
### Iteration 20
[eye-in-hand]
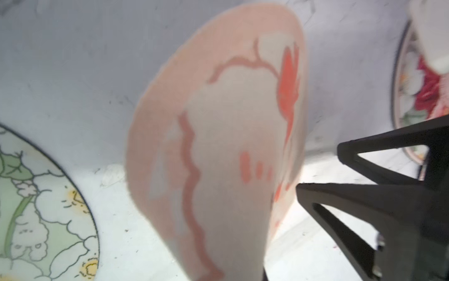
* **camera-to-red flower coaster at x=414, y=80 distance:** 7 in
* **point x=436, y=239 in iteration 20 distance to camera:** 3 in

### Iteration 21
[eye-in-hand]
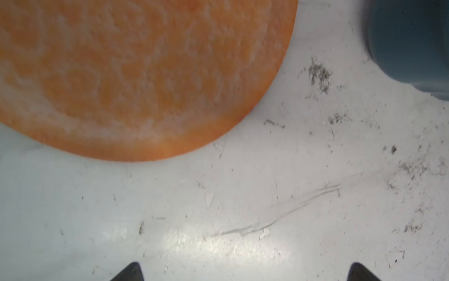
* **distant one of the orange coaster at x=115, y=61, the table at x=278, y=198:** the table
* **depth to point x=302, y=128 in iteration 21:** 6 in
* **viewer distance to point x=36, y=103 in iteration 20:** 5 in
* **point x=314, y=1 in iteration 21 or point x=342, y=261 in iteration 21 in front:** point x=314, y=1 in iteration 21
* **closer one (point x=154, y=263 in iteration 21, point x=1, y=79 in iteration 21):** point x=1, y=79 in iteration 21
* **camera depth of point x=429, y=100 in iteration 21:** 7 in
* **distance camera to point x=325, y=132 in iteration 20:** 7 in
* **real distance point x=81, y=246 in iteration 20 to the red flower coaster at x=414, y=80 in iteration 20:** 12 in
